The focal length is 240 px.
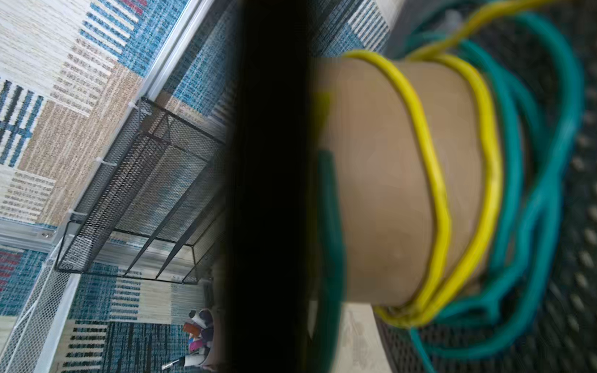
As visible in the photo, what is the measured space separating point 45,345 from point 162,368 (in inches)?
9.50

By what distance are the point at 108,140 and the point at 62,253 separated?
22.4 cm

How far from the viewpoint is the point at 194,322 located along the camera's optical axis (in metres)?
0.51

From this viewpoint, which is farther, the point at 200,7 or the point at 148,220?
the point at 148,220

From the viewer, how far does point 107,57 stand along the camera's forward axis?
40.0 centimetres

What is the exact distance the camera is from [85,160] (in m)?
0.48

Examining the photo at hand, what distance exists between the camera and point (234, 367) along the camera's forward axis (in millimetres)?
83

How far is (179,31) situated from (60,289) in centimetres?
48.6

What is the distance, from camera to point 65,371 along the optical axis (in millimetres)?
428

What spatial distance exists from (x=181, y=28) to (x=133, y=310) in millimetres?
603

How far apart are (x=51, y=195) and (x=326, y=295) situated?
2.246 feet

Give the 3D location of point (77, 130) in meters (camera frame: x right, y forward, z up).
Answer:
(-0.435, 0.442, 0.103)

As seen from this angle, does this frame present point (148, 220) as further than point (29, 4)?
Yes

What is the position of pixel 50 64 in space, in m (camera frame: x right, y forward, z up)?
(-0.418, 0.369, 0.193)

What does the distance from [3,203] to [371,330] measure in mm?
747

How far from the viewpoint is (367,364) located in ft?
1.28

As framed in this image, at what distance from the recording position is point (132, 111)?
1.398 ft

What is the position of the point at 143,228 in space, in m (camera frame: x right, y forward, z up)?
(-0.408, 0.616, -0.101)

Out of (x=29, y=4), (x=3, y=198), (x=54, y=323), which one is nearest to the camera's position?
(x=29, y=4)

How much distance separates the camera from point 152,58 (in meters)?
0.43

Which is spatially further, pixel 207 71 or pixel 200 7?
pixel 207 71

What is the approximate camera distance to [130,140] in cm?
45.1

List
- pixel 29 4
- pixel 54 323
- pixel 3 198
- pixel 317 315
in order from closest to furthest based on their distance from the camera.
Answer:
pixel 317 315, pixel 29 4, pixel 54 323, pixel 3 198
